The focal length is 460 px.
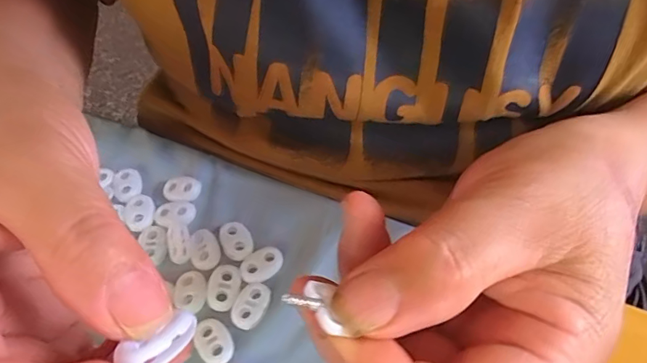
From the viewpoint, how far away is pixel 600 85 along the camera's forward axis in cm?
20.3

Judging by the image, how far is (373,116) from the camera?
212mm

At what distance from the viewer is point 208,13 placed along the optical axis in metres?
0.199

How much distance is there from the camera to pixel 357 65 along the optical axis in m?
0.200

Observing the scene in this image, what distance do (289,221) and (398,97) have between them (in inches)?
3.50

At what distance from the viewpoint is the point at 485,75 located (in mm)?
192

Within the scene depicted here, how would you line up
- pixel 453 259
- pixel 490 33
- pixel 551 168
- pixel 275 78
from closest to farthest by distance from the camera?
pixel 453 259 → pixel 551 168 → pixel 490 33 → pixel 275 78

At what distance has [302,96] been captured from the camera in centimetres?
20.7

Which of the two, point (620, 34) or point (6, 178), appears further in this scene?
point (620, 34)

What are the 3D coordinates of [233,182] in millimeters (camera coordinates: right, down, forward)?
(-51, 1, 262)

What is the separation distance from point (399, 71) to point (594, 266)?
0.117m

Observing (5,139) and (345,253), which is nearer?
(5,139)

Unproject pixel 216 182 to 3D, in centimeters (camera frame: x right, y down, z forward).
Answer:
(-6.1, 0.1, 26.0)

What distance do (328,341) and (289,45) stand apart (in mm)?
129

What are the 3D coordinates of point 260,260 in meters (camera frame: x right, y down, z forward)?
(-0.032, 0.040, 0.228)

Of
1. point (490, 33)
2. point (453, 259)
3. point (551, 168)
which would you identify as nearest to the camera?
point (453, 259)

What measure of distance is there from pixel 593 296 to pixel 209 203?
0.188 meters

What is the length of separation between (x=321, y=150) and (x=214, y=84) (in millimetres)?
63

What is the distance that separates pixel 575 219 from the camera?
12.3 cm

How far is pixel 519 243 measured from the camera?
0.120 meters

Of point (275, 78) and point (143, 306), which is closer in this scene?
point (143, 306)

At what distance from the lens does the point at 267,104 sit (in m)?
0.214

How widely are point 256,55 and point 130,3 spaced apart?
0.090 metres
